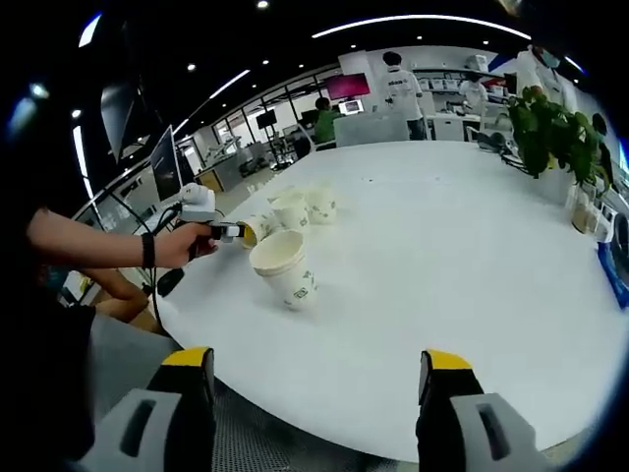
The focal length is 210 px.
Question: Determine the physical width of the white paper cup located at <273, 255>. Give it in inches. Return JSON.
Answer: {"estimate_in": 2}

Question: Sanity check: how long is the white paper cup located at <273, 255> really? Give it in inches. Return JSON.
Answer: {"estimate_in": 4}

